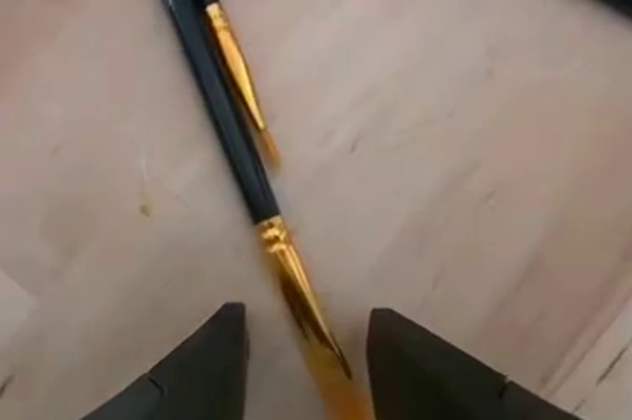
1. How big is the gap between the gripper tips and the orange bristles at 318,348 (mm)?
4
